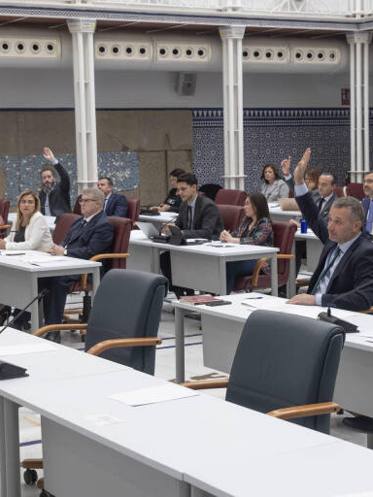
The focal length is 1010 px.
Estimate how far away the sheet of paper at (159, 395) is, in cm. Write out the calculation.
Edge pixels: (110, 397), (196, 393)
True span ~ 32.0 cm
Span in the image = sqrt((196 - 110)**2 + (397 - 393)**2) = 86 px
Distance = focal length * true span / span in the image = 1010 * 32.0 / 86 = 375.8 cm
